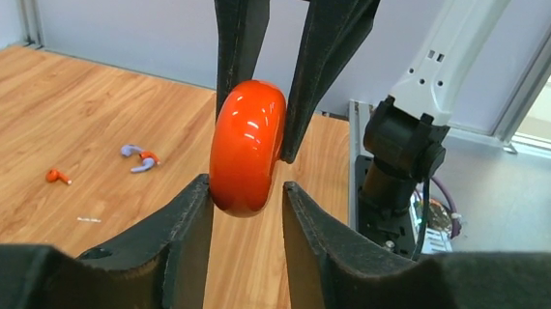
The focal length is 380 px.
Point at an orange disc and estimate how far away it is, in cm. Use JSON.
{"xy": [246, 142], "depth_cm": 11.5}
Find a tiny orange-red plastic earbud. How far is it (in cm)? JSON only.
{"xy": [53, 174], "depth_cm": 47.2}
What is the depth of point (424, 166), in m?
0.423
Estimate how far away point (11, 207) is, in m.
0.427
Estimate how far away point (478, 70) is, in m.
0.688
